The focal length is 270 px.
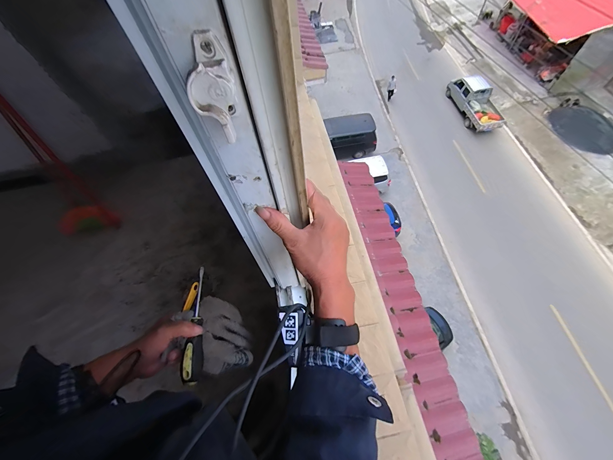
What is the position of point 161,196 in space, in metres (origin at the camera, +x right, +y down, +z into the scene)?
(-0.957, -0.223, 1.792)

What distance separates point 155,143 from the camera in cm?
185.7

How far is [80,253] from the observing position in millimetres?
1729

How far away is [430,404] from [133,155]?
2.200m

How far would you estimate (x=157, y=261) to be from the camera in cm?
153.6

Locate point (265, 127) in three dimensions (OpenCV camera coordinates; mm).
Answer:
(-35, -87, 231)

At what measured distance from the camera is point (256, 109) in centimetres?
21.5

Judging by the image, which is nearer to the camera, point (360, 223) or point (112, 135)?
point (360, 223)

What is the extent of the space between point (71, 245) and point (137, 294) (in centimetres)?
69.9

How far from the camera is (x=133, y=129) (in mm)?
1753

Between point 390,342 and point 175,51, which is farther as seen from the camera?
point 390,342

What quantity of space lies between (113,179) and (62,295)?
746 mm

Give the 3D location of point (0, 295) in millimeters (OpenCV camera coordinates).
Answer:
(-1882, 401, 1668)

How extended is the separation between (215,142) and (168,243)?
154.1 centimetres

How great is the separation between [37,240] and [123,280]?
767 mm

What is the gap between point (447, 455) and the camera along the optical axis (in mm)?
1045

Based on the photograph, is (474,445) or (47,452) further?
(474,445)

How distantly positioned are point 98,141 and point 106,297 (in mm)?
970

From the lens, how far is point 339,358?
1.000ft

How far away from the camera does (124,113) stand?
1.666 meters

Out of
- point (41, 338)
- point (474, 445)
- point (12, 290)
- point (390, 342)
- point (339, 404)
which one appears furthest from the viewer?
point (12, 290)

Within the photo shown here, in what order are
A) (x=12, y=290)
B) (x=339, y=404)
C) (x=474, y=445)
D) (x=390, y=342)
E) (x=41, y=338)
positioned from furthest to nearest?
(x=12, y=290)
(x=41, y=338)
(x=474, y=445)
(x=390, y=342)
(x=339, y=404)

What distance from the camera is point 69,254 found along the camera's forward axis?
5.694ft
